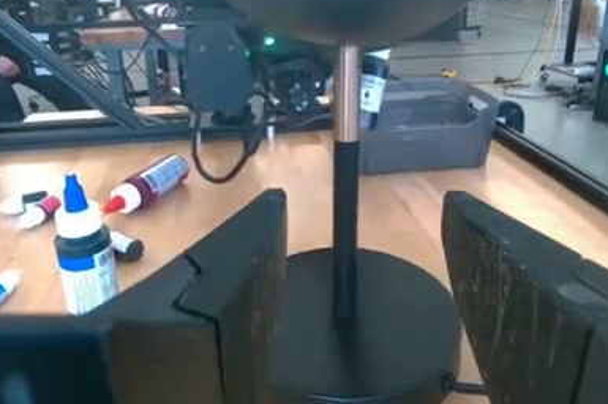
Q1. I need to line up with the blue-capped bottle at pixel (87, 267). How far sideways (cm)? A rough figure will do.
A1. Should be 16 centimeters to the left.

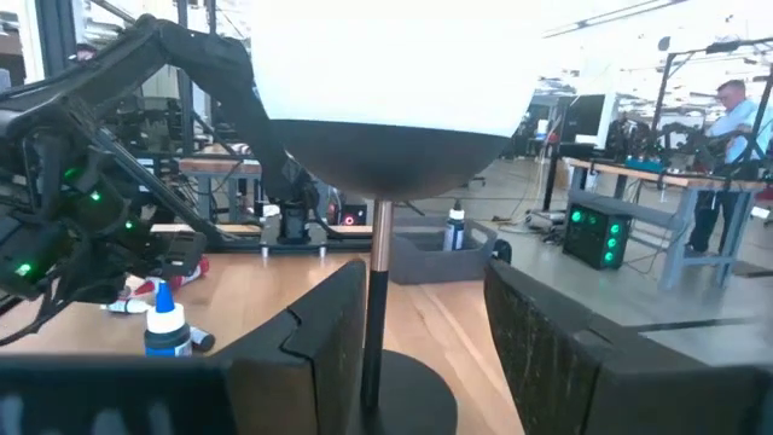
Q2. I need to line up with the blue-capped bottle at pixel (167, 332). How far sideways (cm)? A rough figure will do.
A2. Should be 20 centimeters to the left.

